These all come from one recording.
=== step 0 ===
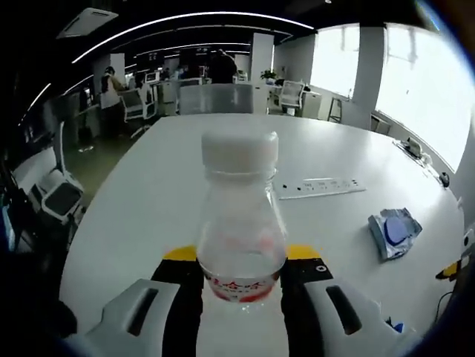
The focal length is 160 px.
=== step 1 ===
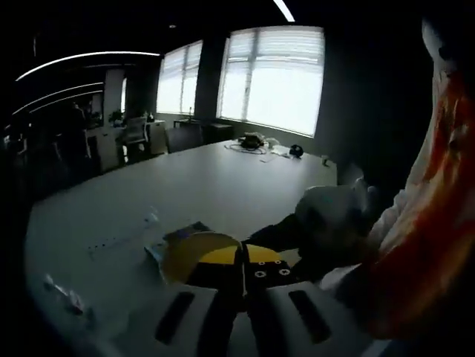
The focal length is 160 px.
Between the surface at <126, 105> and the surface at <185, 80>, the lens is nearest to the surface at <185, 80>.
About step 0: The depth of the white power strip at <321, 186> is 348 mm.
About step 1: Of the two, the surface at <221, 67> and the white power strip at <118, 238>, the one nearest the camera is the white power strip at <118, 238>.
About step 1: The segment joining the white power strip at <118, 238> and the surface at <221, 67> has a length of 2952 mm.
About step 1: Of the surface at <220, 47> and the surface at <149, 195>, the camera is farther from the surface at <220, 47>.
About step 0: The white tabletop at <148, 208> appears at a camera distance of 268 mm.
